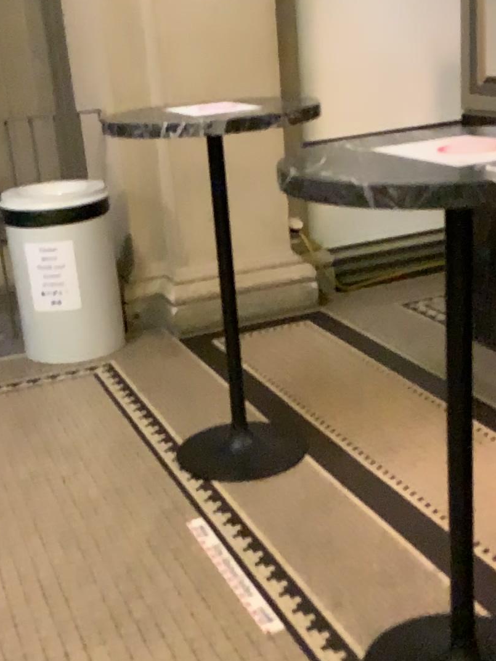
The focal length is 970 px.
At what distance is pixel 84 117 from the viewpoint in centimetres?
484

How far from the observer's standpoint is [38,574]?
2.57 metres

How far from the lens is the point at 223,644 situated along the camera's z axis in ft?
7.34

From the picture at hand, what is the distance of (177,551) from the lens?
2.63 meters

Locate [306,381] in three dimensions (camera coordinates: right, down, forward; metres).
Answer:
(0.22, 0.19, 3.73)

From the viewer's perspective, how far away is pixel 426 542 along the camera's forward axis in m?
2.57

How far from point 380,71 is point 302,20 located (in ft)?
1.65

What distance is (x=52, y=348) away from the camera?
4.16 meters

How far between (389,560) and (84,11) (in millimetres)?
3202

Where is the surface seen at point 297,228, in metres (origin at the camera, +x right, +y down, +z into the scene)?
(0.23, -0.49, 4.61)

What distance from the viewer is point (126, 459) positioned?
3.21 m

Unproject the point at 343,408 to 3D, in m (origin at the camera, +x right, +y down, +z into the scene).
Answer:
(0.34, 0.28, 3.45)

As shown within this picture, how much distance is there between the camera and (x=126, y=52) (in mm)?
4313

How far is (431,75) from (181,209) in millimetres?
1564

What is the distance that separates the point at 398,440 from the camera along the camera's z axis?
10.4 ft
